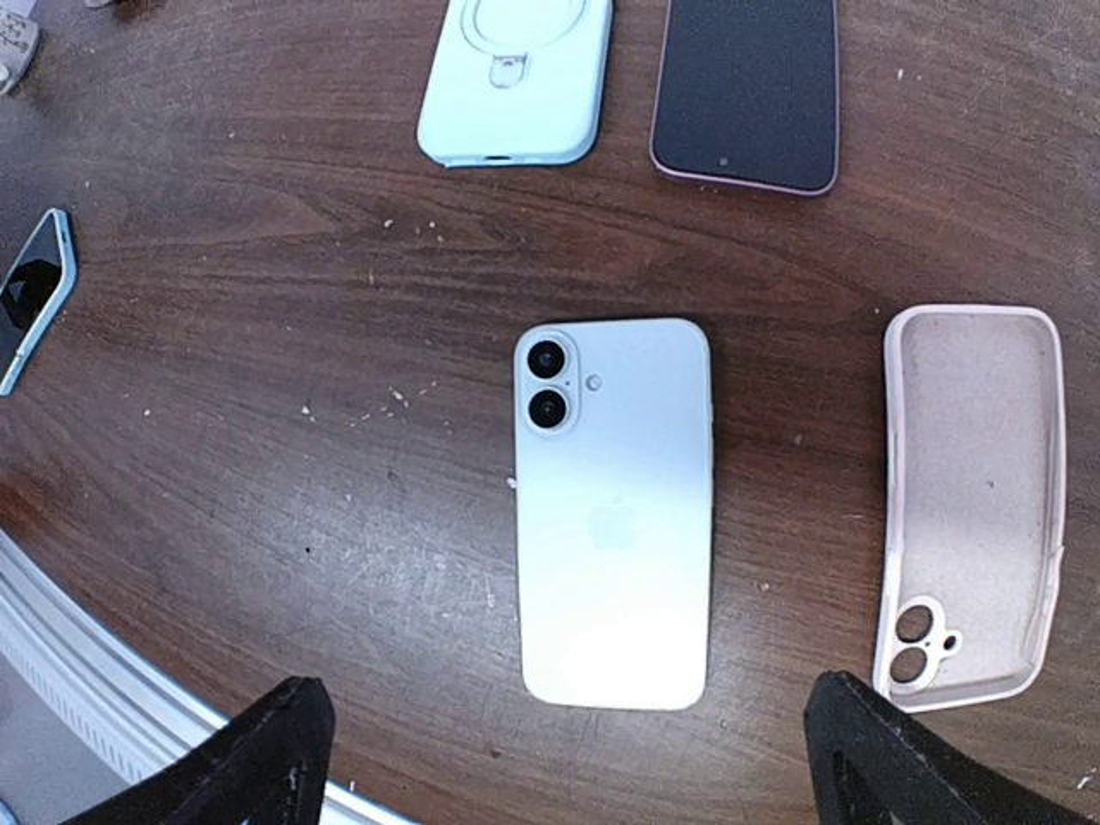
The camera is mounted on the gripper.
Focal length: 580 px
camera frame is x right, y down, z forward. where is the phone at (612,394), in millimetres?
19, -5, 206
